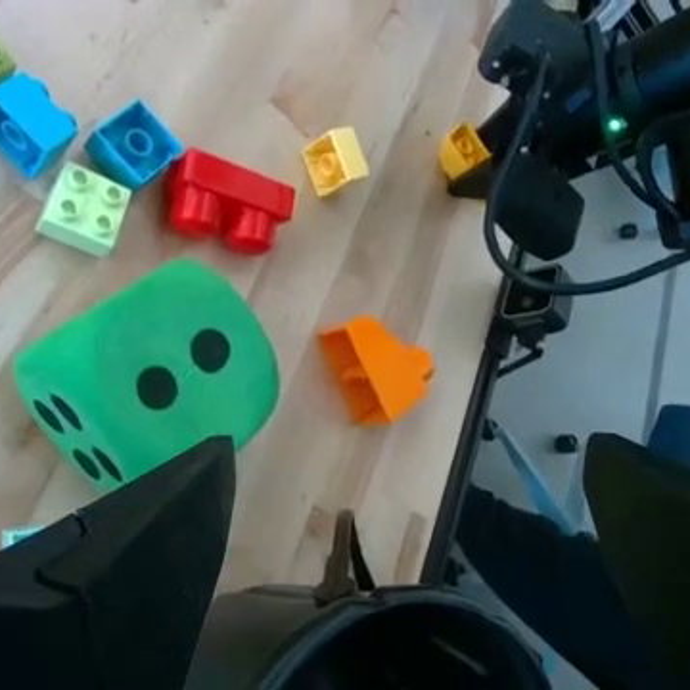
When the green dotted foam die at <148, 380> is moved to the blue single-stud brick at <29, 127>, does it go right or left in the photo?
Options: right | left
Answer:
left
Tell me whether the green dotted foam die needs to go down or up in the image to reach the blue single-stud brick at <29, 127>.
Options: down | up
Answer:
up
